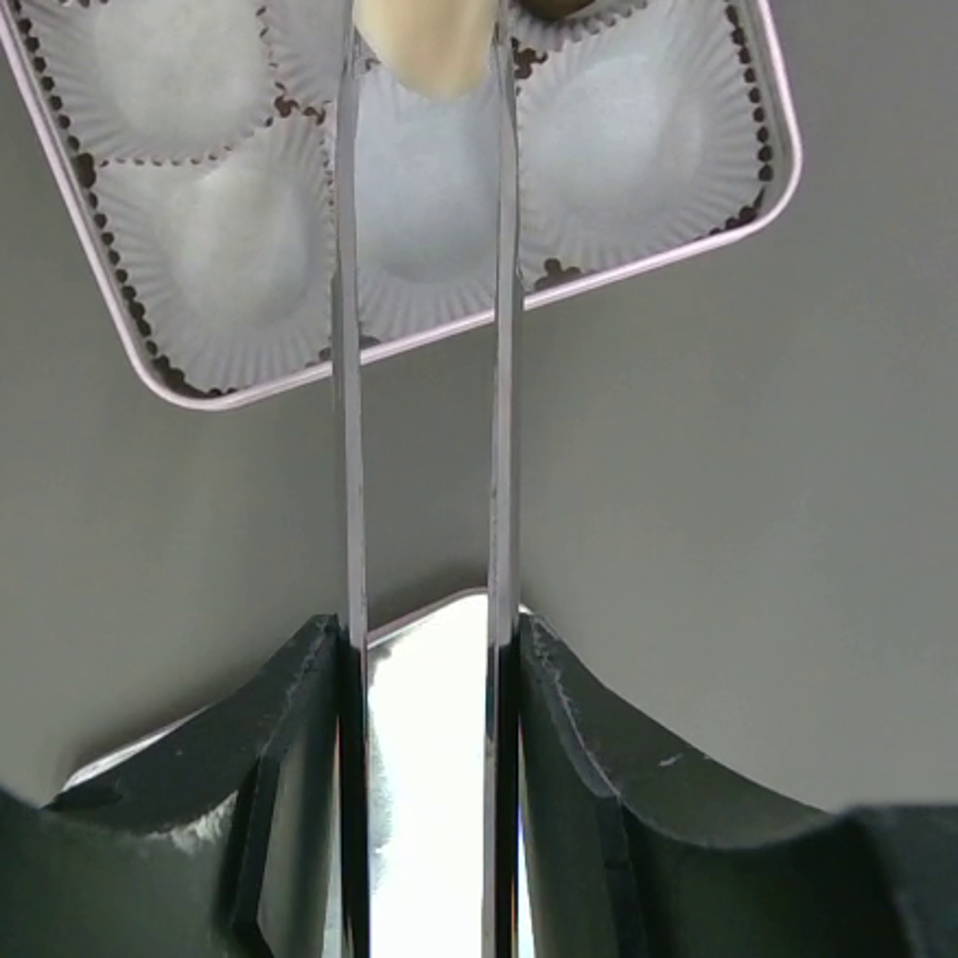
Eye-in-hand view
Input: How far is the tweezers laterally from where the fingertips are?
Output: Left by 1.0 inches.
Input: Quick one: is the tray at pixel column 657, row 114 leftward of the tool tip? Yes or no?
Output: No.
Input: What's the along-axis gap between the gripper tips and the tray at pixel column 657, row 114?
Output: 6.6 inches.
